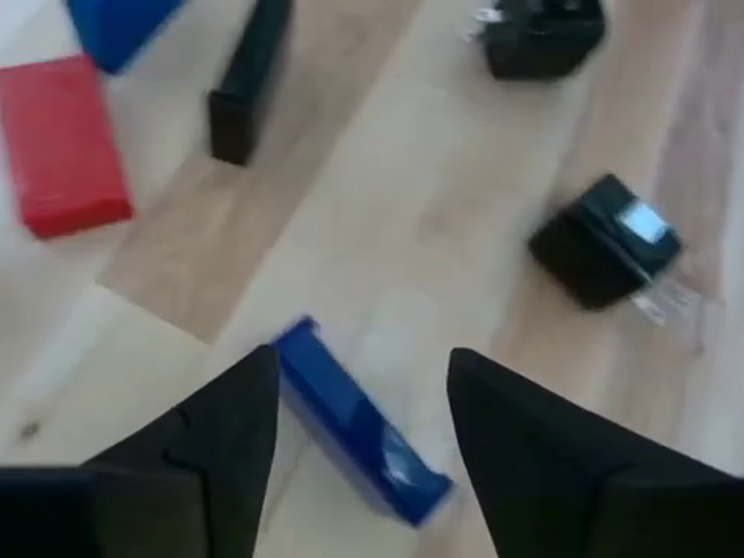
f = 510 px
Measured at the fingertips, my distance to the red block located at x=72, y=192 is 11.7 centimetres.
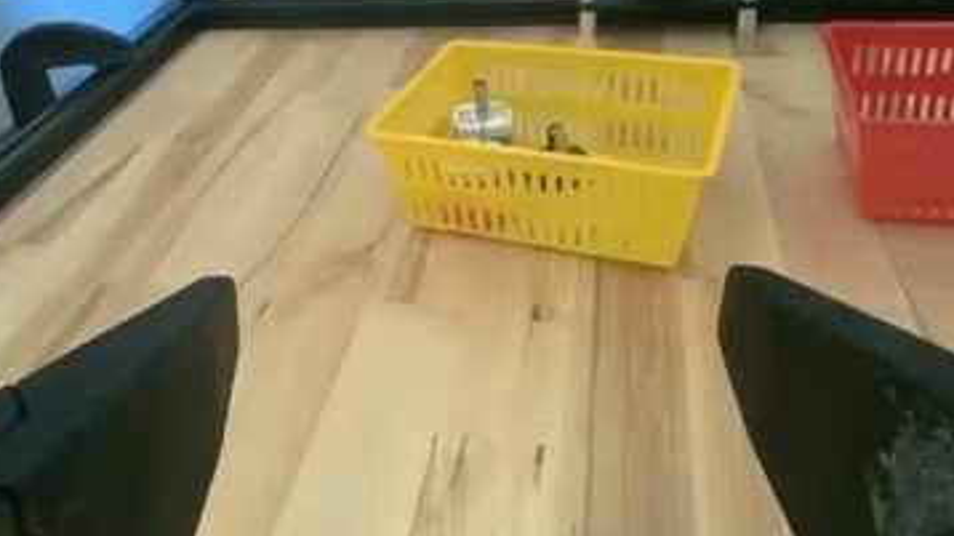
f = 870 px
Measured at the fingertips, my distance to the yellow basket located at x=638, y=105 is 35.6 centimetres.
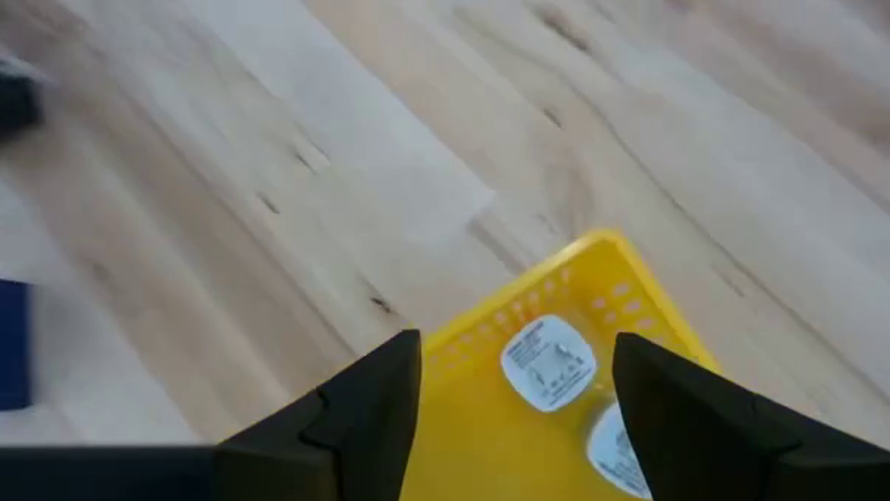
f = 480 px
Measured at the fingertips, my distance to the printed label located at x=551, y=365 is 6.7 centimetres.
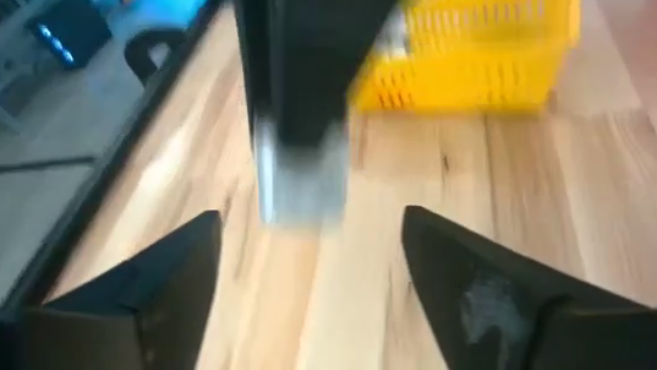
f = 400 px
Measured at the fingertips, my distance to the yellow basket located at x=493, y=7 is 26.9 centimetres.
